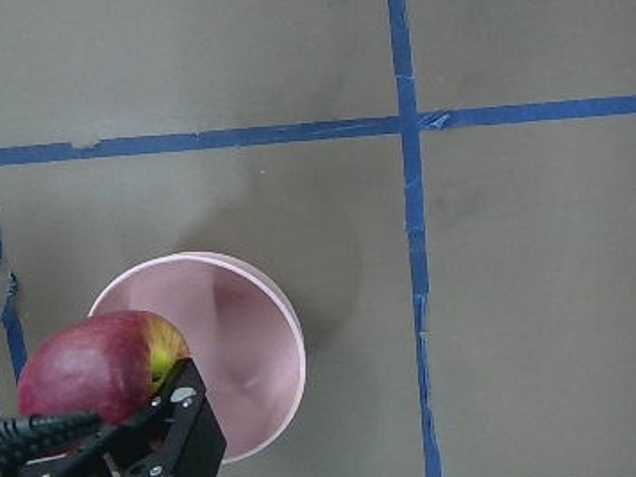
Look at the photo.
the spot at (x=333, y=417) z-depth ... 51.2 cm
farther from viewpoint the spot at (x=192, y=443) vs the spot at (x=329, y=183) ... the spot at (x=329, y=183)
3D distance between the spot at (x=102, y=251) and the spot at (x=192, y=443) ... 18.7 cm
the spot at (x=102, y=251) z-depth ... 49.7 cm
